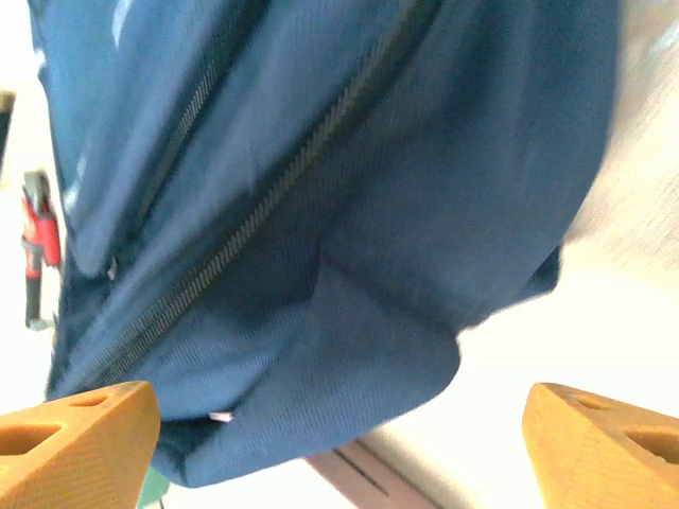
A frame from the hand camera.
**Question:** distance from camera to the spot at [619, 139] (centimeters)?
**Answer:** The depth at the spot at [619, 139] is 11.2 centimeters.

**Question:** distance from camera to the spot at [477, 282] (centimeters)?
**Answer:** The depth at the spot at [477, 282] is 9.9 centimeters.

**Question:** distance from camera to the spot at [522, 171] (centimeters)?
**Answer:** The depth at the spot at [522, 171] is 9.6 centimeters.

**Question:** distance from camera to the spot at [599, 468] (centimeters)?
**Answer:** The depth at the spot at [599, 468] is 6.8 centimeters.

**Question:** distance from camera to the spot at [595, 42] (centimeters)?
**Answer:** The depth at the spot at [595, 42] is 9.4 centimeters.

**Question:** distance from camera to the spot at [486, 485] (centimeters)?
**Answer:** The depth at the spot at [486, 485] is 15.2 centimeters.

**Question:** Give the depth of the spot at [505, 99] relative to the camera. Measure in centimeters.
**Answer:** From the lens, the spot at [505, 99] is about 9.4 centimeters away.

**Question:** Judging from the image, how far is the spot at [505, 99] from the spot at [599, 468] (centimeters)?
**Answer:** Measured point to point, the spot at [505, 99] and the spot at [599, 468] are 7.5 centimeters apart.

